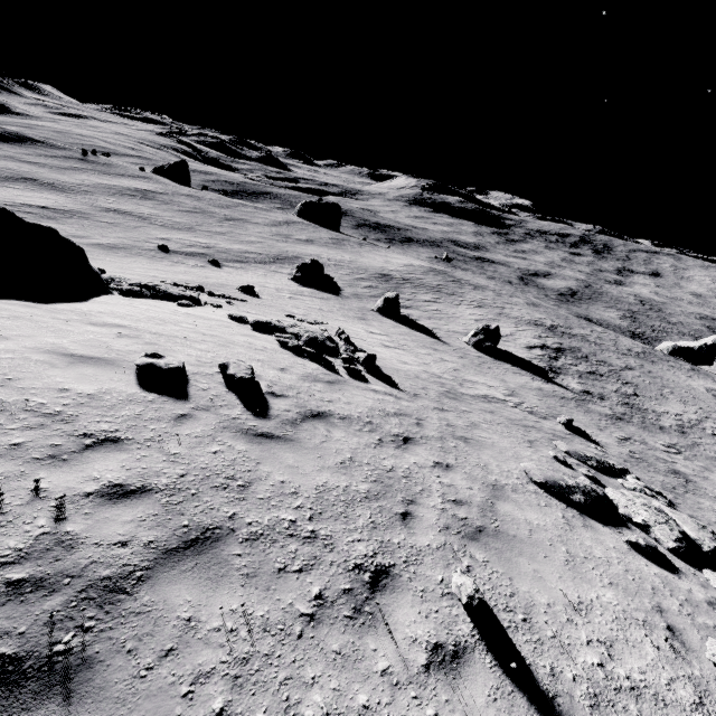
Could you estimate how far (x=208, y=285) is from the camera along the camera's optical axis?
87.5ft

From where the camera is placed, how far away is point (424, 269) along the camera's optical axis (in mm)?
61500

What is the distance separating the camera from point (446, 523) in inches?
234

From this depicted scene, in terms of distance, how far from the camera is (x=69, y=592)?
124 inches

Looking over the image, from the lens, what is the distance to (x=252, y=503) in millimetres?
4844

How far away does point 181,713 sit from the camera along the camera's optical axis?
2.70 meters

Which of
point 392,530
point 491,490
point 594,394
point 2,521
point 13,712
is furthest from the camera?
point 594,394

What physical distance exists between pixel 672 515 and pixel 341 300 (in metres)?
28.2

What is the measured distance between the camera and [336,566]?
14.4ft

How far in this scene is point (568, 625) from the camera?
475 cm

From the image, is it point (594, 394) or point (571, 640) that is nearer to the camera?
point (571, 640)

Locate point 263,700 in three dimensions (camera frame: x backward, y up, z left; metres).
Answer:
(-2.94, -2.82, 0.78)

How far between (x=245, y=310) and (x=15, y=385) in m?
13.9

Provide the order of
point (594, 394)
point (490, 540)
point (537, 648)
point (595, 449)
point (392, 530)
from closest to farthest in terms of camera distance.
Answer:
point (537, 648) < point (392, 530) < point (490, 540) < point (595, 449) < point (594, 394)

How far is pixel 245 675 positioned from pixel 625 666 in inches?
181

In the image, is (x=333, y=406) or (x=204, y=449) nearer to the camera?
(x=204, y=449)

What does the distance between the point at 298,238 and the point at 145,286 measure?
51160mm

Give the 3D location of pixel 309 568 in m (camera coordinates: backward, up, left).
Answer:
(-4.23, -2.49, 0.58)

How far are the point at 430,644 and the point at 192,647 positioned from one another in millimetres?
2423

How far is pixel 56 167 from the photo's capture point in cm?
7500

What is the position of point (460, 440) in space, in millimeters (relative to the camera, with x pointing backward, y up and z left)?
(-9789, -2248, -2799)

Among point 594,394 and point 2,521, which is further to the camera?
point 594,394

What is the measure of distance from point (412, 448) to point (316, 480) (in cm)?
305
